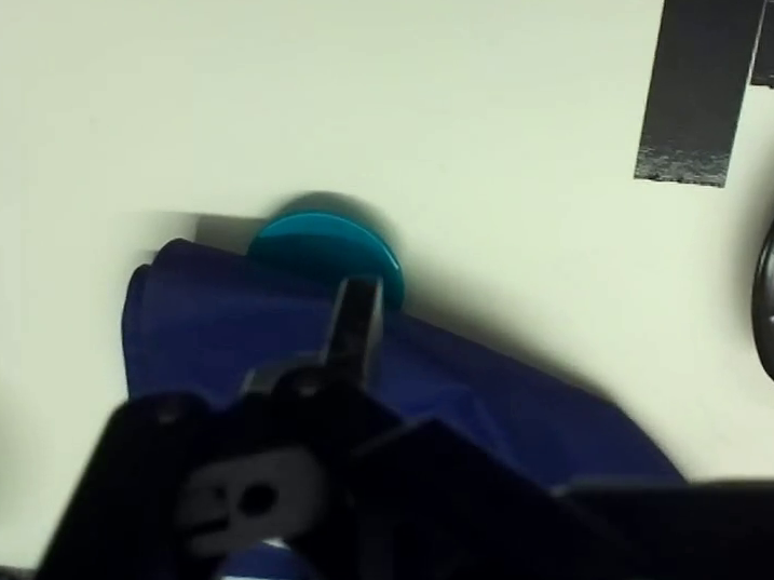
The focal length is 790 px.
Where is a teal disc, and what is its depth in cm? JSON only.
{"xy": [327, 240], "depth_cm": 47.8}
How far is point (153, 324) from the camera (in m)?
0.484
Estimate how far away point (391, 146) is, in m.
0.462
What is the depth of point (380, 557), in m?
0.098
